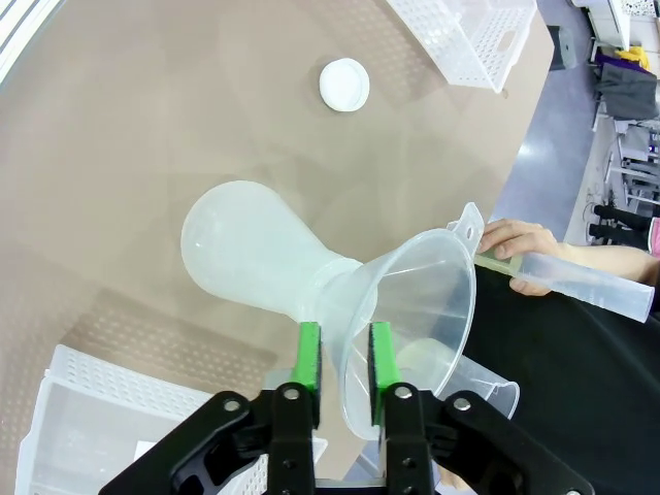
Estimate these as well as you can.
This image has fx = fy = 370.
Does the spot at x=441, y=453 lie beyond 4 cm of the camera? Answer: yes
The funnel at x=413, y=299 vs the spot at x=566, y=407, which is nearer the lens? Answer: Should be the funnel at x=413, y=299.
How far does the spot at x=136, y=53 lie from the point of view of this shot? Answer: 23.5 cm or so.
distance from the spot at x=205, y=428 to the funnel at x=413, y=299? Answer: 12.5 cm
